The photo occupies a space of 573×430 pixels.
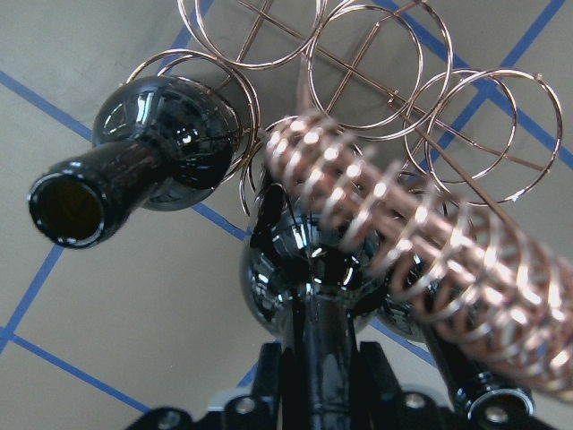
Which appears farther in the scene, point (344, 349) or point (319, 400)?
point (344, 349)

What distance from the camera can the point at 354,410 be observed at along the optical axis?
4.68 inches

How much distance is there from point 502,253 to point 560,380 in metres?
0.047

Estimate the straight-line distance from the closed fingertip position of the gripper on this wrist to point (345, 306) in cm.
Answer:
2.5

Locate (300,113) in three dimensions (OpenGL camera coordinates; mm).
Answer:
(7, 83, -347)

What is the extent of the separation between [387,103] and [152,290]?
29.3cm

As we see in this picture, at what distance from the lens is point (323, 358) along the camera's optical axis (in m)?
0.133

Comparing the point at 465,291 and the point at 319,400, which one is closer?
the point at 319,400

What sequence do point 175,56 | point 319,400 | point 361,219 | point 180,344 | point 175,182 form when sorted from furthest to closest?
point 180,344, point 175,56, point 175,182, point 361,219, point 319,400

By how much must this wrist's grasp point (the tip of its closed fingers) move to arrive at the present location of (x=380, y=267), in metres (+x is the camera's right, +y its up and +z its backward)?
(0.026, 0.037, -0.012)

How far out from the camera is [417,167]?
37.3 centimetres

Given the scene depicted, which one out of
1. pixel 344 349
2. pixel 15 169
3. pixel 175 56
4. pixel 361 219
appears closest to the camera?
pixel 344 349

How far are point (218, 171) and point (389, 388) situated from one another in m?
0.141

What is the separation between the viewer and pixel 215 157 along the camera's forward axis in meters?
0.213

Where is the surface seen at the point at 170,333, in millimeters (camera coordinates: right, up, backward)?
(-129, -129, -439)

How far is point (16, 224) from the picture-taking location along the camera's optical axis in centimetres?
40.1

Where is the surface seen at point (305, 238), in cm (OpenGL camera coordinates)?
(0.6, -1.2, -18.1)

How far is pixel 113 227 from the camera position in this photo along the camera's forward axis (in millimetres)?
130

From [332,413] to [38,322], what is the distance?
42.9cm

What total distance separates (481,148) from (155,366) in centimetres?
40.1

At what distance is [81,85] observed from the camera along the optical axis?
0.361 metres

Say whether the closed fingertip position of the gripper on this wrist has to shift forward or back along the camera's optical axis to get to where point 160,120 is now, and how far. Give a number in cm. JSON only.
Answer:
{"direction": "forward", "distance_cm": 3.5}

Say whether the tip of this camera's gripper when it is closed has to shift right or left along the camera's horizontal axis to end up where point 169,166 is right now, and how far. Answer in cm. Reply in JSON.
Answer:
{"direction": "left", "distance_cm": 6.5}

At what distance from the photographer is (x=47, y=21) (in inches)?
13.55

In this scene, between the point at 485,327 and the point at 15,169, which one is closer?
the point at 485,327

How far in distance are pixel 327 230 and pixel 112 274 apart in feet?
1.029

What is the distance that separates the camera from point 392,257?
0.159 m
